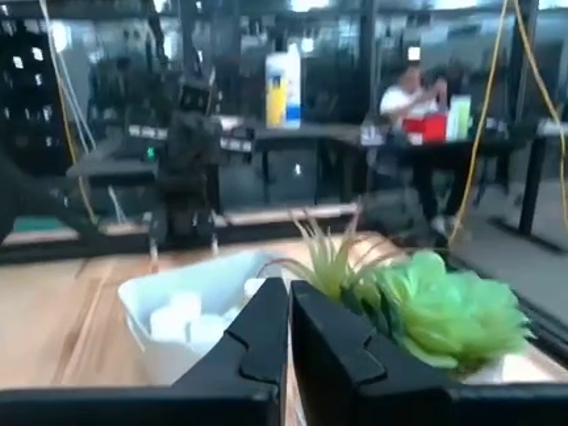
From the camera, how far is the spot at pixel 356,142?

Roughly 2.948 metres from the viewpoint.

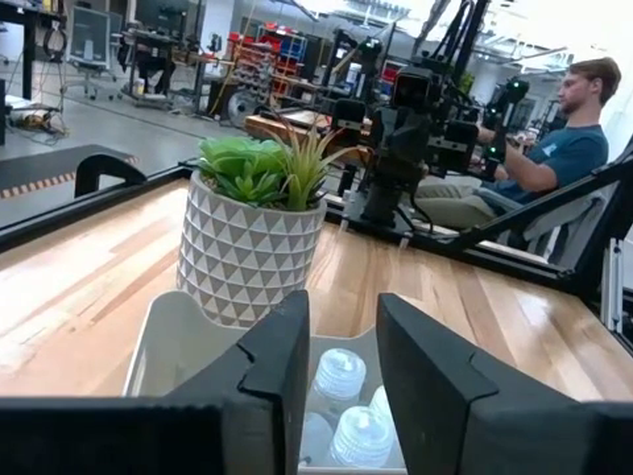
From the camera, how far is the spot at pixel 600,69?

Roughly 1.611 metres from the viewpoint.

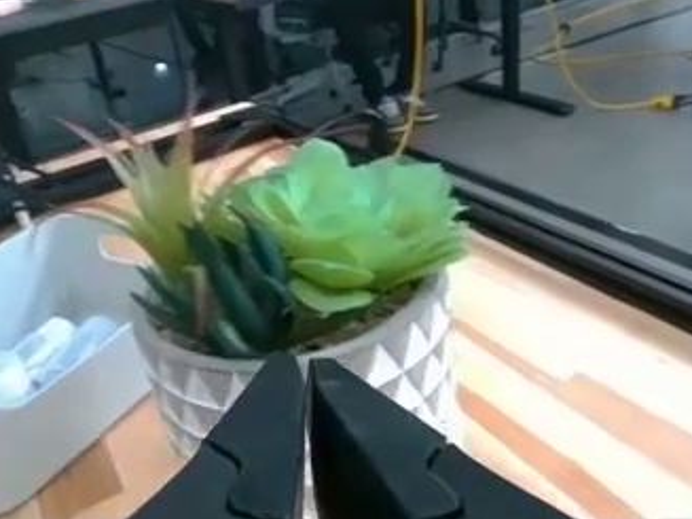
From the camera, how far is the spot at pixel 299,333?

Roughly 0.243 metres from the viewpoint.

